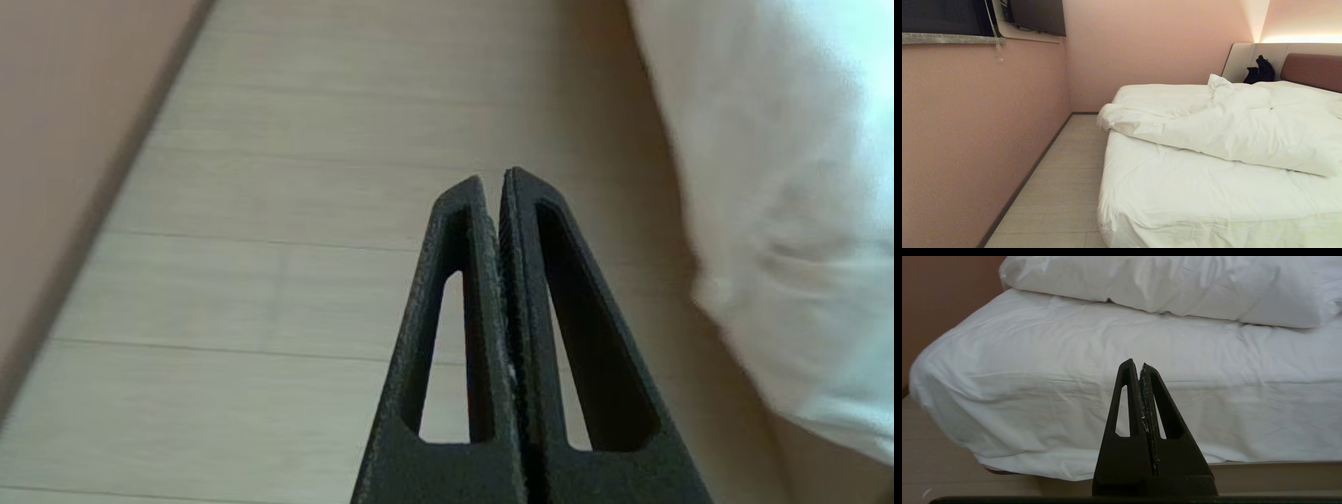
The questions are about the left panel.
### Range to the point at (270, 58)?
around 1.447 meters

### Which is nearer to us in this shot, the bed near (865, 154) or the floor near (326, 94)?
the bed

### Which object has the greater depth, the point at (826, 60) or the point at (337, 193)?
the point at (337, 193)

### What distance is the point at (424, 132) from the camera at?
around 1.307 meters

